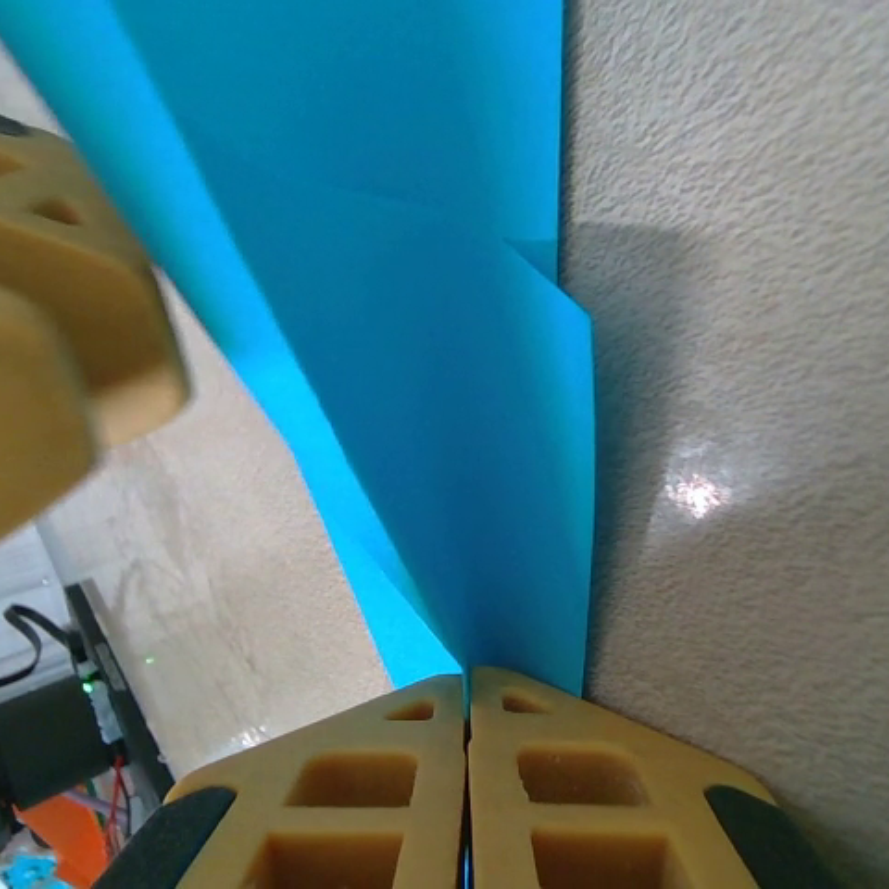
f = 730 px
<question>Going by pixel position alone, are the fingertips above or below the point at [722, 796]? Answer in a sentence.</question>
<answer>In the photo, the fingertips are above the point at [722, 796].</answer>
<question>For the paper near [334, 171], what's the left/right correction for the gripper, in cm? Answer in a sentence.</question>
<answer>Lining my fingers up with the paper near [334, 171] takes a sideways move of 1.2 cm to the left.</answer>
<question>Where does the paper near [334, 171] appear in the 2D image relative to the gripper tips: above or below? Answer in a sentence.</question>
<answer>In the 2D image, the paper near [334, 171] is above the gripper tips.</answer>
